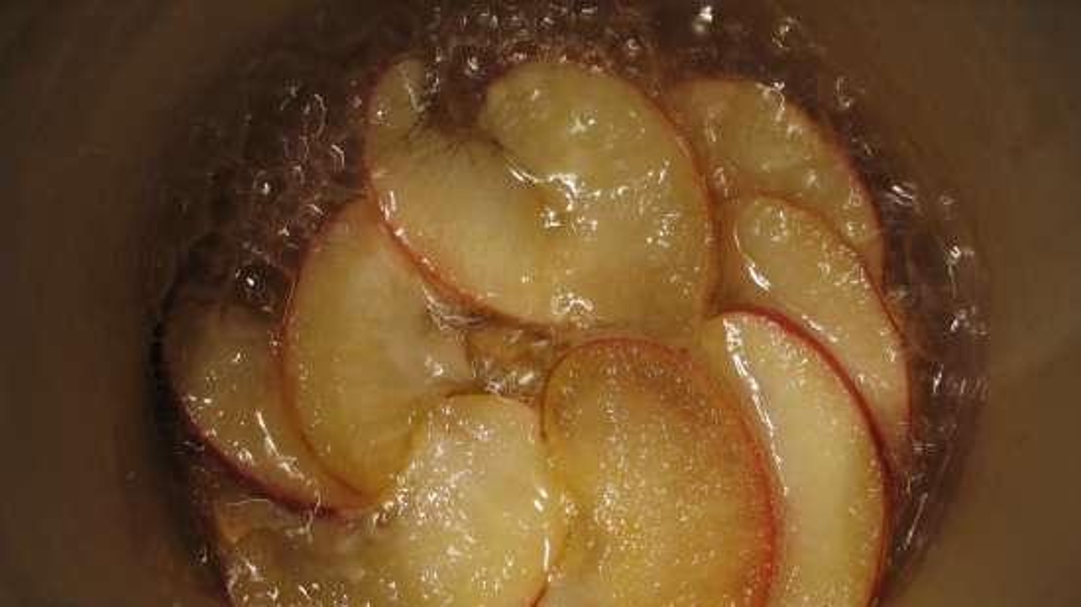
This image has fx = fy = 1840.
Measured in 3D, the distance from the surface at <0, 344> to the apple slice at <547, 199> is 9.9 centimeters.
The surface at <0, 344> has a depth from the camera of 29.8 centimeters.
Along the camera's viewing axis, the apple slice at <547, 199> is 33.2 centimeters out.
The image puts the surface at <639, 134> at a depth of 32.9 centimeters.
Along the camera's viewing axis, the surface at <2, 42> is 28.9 centimeters out.
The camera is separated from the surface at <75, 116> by 30.5 centimeters.
